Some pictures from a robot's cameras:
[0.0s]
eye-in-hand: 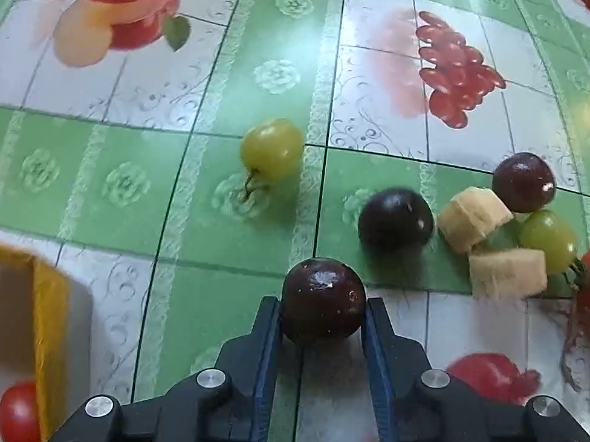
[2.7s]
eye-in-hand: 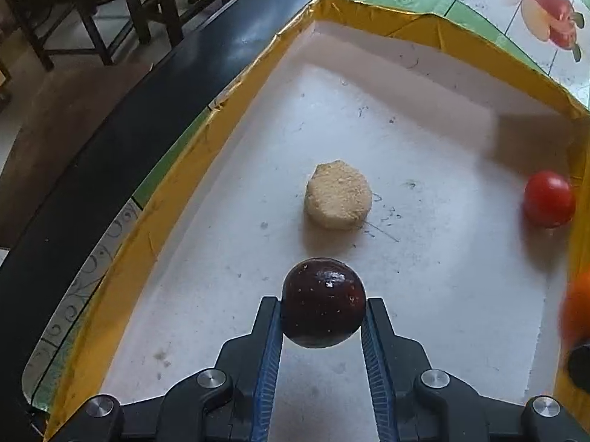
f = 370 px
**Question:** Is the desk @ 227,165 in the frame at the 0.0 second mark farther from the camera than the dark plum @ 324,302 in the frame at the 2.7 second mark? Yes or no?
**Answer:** yes

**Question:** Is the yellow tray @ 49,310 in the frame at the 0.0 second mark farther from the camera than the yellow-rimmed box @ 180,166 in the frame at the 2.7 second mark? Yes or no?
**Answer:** no

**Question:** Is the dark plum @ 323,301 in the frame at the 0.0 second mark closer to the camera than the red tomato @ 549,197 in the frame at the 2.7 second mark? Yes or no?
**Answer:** yes

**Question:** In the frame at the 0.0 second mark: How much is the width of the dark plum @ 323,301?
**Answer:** 27 millimetres

